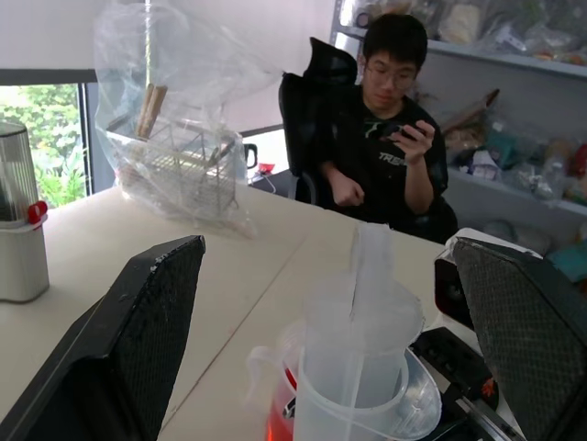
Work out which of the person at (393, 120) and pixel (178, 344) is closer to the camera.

Pixel (178, 344)

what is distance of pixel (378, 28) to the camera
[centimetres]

88.8 cm

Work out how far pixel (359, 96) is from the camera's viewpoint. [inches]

39.8 in

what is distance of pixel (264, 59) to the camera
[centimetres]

51.1 cm

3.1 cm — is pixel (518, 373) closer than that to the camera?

No

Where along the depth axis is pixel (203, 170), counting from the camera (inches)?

21.2 in

